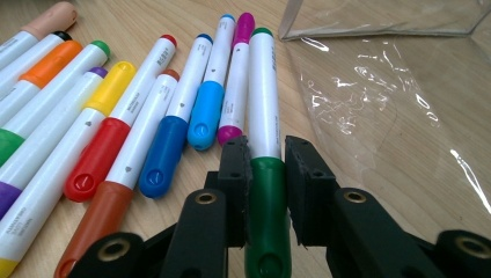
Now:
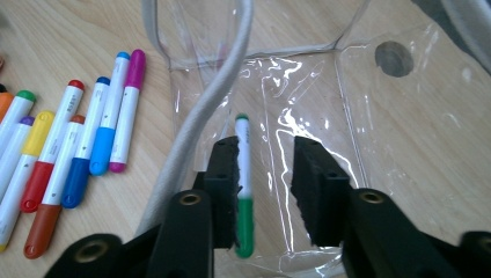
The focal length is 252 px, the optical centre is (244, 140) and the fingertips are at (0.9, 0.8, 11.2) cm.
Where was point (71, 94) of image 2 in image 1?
[163, 46]
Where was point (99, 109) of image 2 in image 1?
[201, 64]
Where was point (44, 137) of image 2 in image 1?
[122, 89]
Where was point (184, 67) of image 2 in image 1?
[300, 35]
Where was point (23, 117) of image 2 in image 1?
[94, 67]
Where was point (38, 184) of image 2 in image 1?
[105, 151]
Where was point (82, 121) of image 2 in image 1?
[177, 75]
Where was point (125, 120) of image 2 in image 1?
[240, 75]
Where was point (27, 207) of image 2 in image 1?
[78, 188]
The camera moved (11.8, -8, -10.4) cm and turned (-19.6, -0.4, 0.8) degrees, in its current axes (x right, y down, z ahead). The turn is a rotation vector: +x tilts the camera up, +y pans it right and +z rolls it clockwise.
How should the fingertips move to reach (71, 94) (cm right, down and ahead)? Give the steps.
Same point in image 1: (163, 46)
Lens distortion: small
Corrected for the turn = (163, 46) rotated by (19.6, 0.4, -0.8) degrees = (145, -70)
Parallax in y = -70 - 94 = -164 px
Pixels from centre = -70 - 140 = -210 px
Depth = (focal length · move down - pixels from centre · move ahead) / parallax = (252 · (-8) - (-210) · (-10.4)) / (-164) = (-2016 - 2184) / (-164) = -4200 / (-164) = 25.6 cm
Right of the camera ≈ -17.8 cm
Down from the camera ≈ -4.7 cm
Offset = (right, down, depth) - fingertips = (-17.8, -4.7, 25.6) - (0.9, 0.8, 11.2) = (-18.7, -5.5, 14.4) cm
Would closing now pinch that exact spot? no
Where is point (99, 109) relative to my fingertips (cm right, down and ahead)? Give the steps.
Same point in image 1: (201, 64)
Lens distortion: small
Corrected for the turn = (201, 64) rotated by (19.6, 0.4, -0.8) degrees = (193, -45)
Parallax in y = -45 - 109 = -154 px
Pixels from centre = -45 - 140 = -185 px
Depth = (focal length · move down - pixels from centre · move ahead) / parallax = (252 · (-8) - (-185) · (-10.4)) / (-154) = (-2016 - 1924) / (-154) = -3940 / (-154) = 25.6 cm
Right of the camera ≈ -14.9 cm
Down from the camera ≈ -3.1 cm
Offset = (right, down, depth) - fingertips = (-14.9, -3.1, 25.6) - (0.9, 0.8, 11.2) = (-15.8, -3.9, 14.4) cm
Would closing now pinch that exact spot? no
